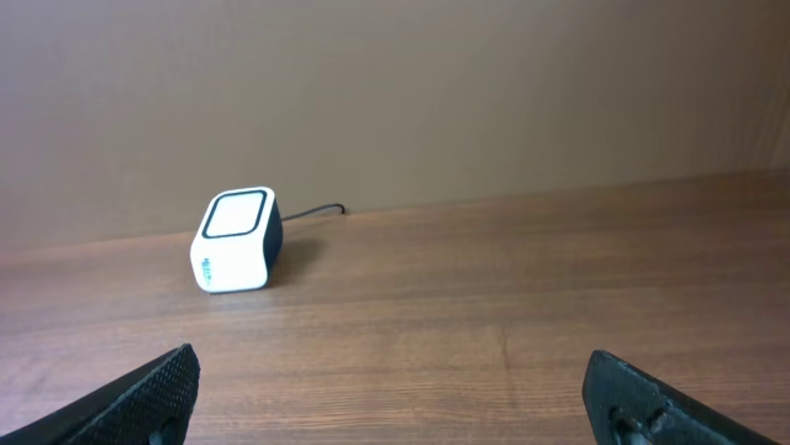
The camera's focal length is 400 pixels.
From the wrist camera view, how far is the scanner from the fingertips? (in metres) Just the number. Answer: 0.410
